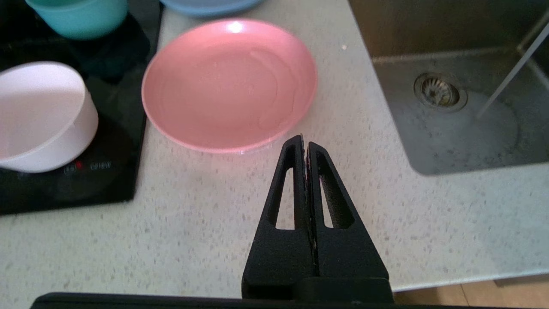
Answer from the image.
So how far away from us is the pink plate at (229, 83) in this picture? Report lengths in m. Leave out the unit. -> 0.362
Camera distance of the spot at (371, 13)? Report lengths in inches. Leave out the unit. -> 22.7
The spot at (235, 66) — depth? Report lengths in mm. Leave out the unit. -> 376
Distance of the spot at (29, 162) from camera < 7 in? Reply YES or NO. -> NO.
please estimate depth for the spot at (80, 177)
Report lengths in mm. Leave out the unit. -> 295
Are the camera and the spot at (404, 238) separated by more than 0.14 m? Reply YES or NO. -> YES.
